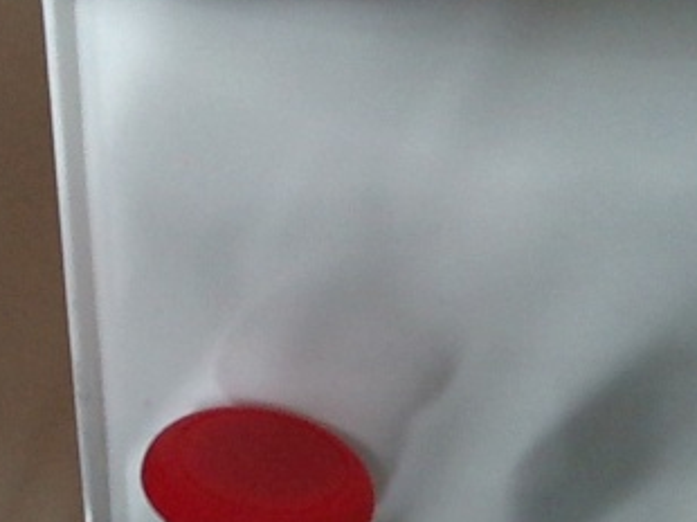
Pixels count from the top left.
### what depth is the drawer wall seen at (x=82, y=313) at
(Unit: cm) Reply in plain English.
Looking through the camera, the drawer wall seen at (x=82, y=313) is about 17 cm away.

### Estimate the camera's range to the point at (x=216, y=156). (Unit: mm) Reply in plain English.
Looking through the camera, the point at (x=216, y=156) is about 161 mm away.

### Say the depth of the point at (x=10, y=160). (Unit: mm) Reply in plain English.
The point at (x=10, y=160) appears at a camera distance of 298 mm.

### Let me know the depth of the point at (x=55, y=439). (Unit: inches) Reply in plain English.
The z-distance from the camera to the point at (x=55, y=439) is 13 in.

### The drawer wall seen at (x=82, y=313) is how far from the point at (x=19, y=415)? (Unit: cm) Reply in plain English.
From the point at (x=19, y=415) to the drawer wall seen at (x=82, y=313) it is 17 cm.

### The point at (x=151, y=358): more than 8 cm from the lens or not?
yes

